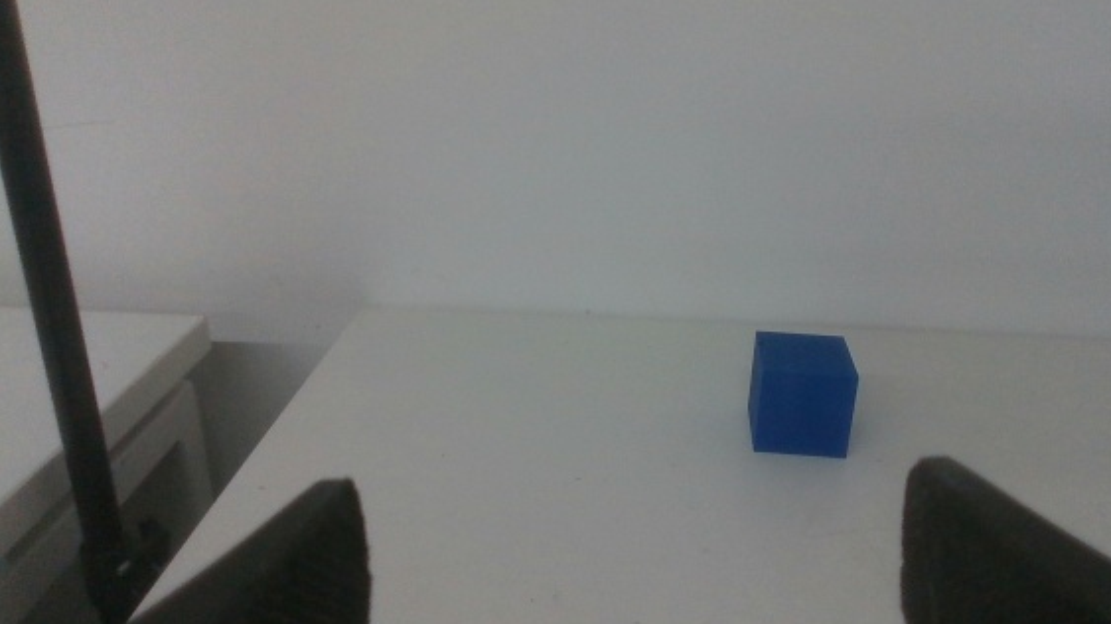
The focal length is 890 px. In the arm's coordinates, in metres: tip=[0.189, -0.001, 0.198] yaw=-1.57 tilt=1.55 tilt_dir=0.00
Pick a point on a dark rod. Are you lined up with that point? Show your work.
Dark rod: at (8, 79)
Spot straight below the gripper: below the image
Error right in the image ~ -0.261 m
Error up in the image ~ 0.287 m
Image right, in the arm's axes = (cos(yaw), sin(yaw)) = (cos(-1.57), sin(-1.57)) = (0.001, -1.000)
Image up, in the arm's axes = (-sin(yaw), cos(yaw)) = (1.000, 0.001)
Move = error right * image right + error up * image up = -0.261 * (0.001, -1.000) + 0.287 * (1.000, 0.001) = (0.287, 0.261) m
Goal = tip + move = (0.189, -0.001) + (0.287, 0.261) = (0.476, 0.260) m
Distance to move = sqrt(0.287**2 + 0.261**2) = 0.388 m
Lined up (within 0.02 m)? 0.388 >= 0.02, so no
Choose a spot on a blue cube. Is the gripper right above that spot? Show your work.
Blue cube: at (802, 399)
Spot straight below the gripper: below the image
Error right in the image ~ 0.105 m
Error up in the image ~ 0.330 m
Image right, in the arm's axes = (cos(yaw), sin(yaw)) = (cos(-1.57), sin(-1.57)) = (0.001, -1.000)
Image up, in the arm's axes = (-sin(yaw), cos(yaw)) = (1.000, 0.001)
Move = error right * image right + error up * image up = 0.105 * (0.001, -1.000) + 0.330 * (1.000, 0.001) = (0.330, -0.105) m
Goal = tip + move = (0.189, -0.001) + (0.330, -0.105) = (0.519, -0.106) m
Distance to move = sqrt(0.330**2 + (-0.105)**2) = 0.346 m
Lined up (within 0.02 m)? 0.346 >= 0.02, so no
